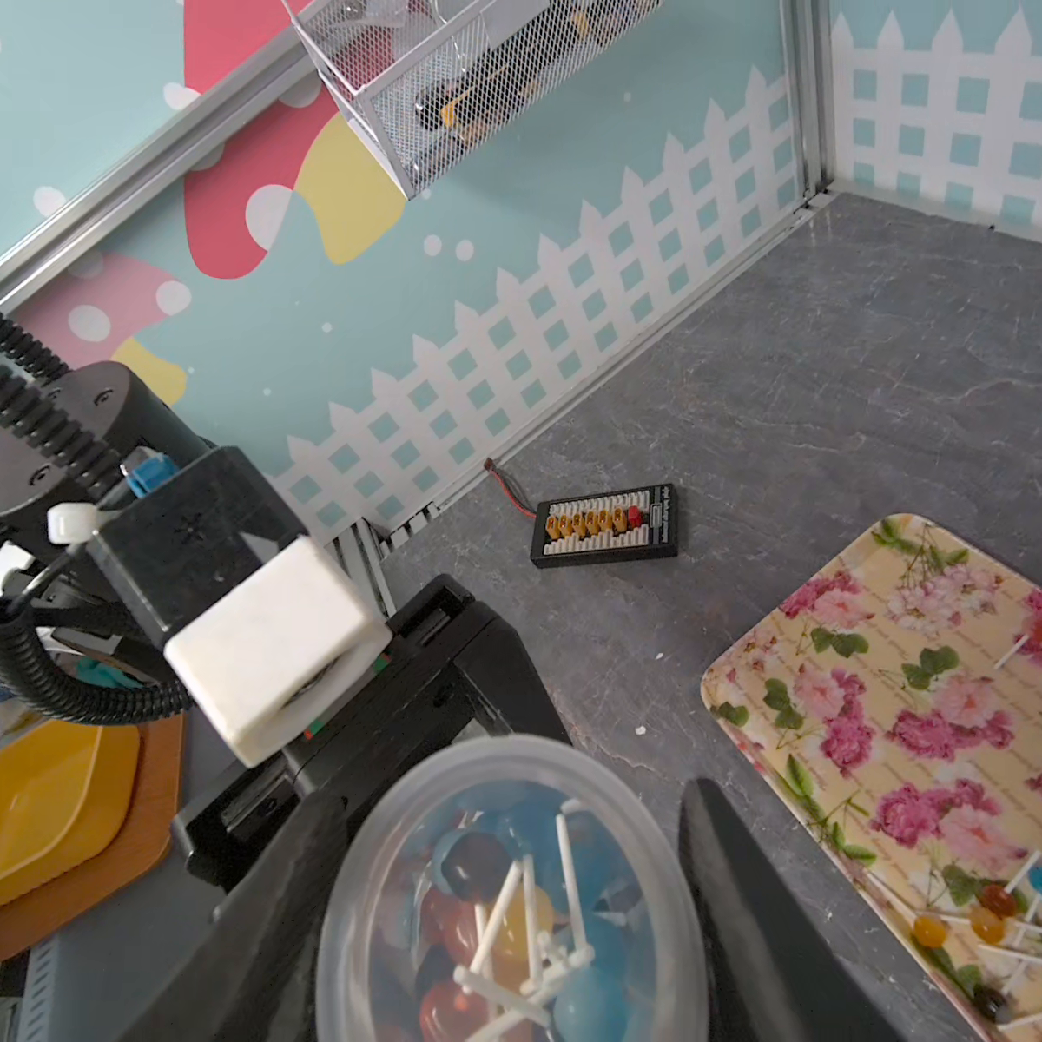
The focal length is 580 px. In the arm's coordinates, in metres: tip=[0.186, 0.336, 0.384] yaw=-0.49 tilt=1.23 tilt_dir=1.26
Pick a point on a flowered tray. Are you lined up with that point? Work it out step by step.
Flowered tray: pixel (908, 747)
Where the gripper would land, going straight down: (502, 837)
Offset right in the picture: about 0.112 m
Offset up in the picture: about 0.117 m
Picture right, in the arm's axes = (cos(yaw), sin(yaw)) = (cos(-0.49), sin(-0.49)) = (0.882, -0.471)
Picture up, in the arm's axes = (-sin(yaw), cos(yaw)) = (0.471, 0.882)
Move = offset right * picture right + offset up * picture up = 0.112 * (0.882, -0.471) + 0.117 * (0.471, 0.882) = (0.154, 0.050) m
Target = tip + move = (0.186, 0.336) + (0.154, 0.050) = (0.340, 0.386) m
Distance to move = sqrt(0.154^2 + 0.050^2) = 0.162 m
Lined up (within 0.02 m)? 0.162 >= 0.02, so no
